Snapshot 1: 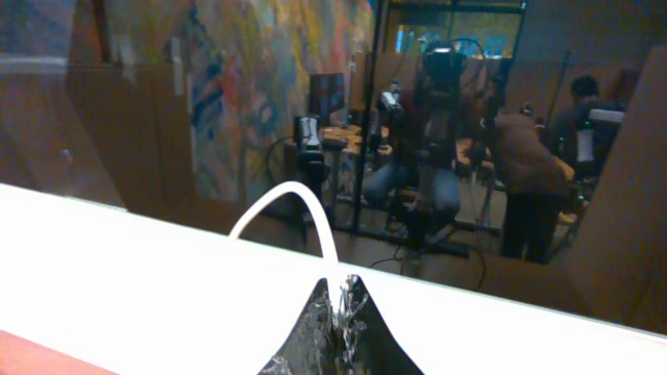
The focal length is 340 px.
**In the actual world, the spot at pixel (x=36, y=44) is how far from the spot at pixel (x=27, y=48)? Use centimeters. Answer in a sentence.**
The vector from the spot at pixel (x=36, y=44) to the spot at pixel (x=27, y=48) has a length of 2.3 cm.

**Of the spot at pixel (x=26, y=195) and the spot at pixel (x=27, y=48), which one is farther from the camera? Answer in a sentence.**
Of the spot at pixel (x=27, y=48) and the spot at pixel (x=26, y=195), the one farther from the camera is the spot at pixel (x=26, y=195).

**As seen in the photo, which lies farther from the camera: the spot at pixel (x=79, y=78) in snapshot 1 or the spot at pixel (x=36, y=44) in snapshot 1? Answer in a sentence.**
Between the spot at pixel (x=79, y=78) in snapshot 1 and the spot at pixel (x=36, y=44) in snapshot 1, the object deeper in the scene is the spot at pixel (x=79, y=78) in snapshot 1.

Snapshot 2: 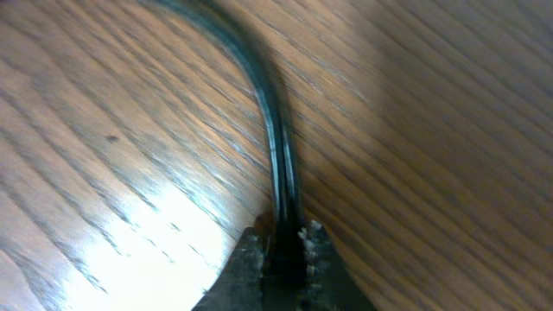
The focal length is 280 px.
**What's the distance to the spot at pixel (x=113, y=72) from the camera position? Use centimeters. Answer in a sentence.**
The photo places the spot at pixel (x=113, y=72) at a depth of 9.9 cm.

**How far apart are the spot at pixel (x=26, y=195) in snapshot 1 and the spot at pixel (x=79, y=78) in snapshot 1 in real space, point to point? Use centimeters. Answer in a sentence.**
The straight-line distance between the spot at pixel (x=26, y=195) in snapshot 1 and the spot at pixel (x=79, y=78) in snapshot 1 is 42.2 cm.

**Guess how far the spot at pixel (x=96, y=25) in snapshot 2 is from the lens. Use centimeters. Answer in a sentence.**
The distance between the lens and the spot at pixel (x=96, y=25) in snapshot 2 is 9.9 cm.

